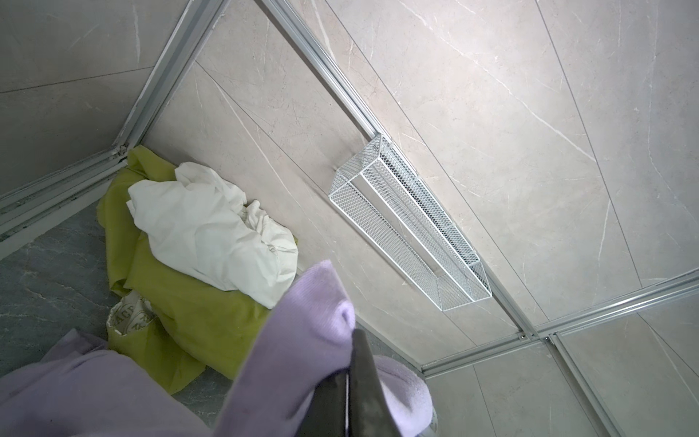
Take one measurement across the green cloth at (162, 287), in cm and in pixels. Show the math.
True size ≈ 32.1 cm
Opposite edges: (103, 197), (216, 370)
Size in pixels = √((216 − 103)² + (370 − 197)²) = 207 px
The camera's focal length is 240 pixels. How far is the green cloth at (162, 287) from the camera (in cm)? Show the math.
Depth = focal length × true size / size in pixels = 240 × 32.1 / 207 = 37.2 cm
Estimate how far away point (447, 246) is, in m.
0.630
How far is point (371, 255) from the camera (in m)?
0.705
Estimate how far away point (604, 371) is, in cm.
67.8
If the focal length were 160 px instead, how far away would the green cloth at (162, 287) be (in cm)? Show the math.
Depth = focal length × true size / size in pixels = 160 × 32.1 / 207 = 24.8 cm
